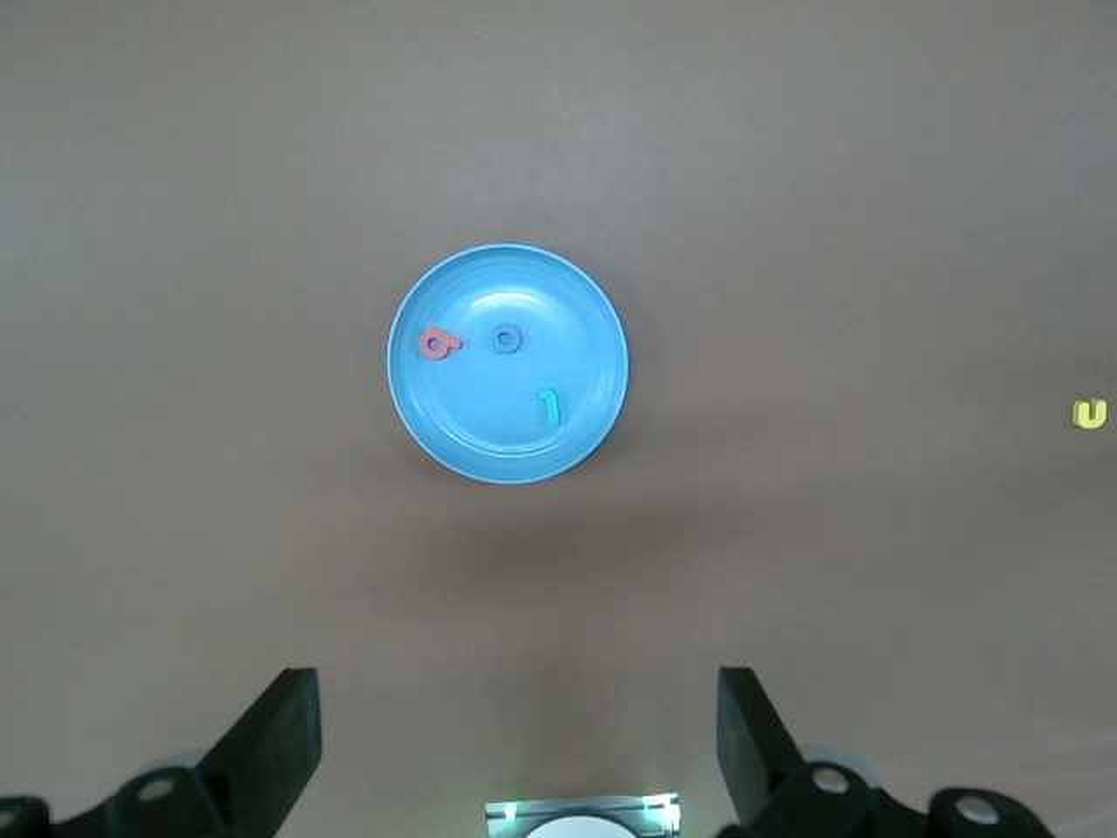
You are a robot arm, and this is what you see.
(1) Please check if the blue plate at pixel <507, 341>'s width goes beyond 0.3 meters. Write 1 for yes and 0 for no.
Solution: 0
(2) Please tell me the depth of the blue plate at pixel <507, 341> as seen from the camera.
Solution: about 22.4 inches
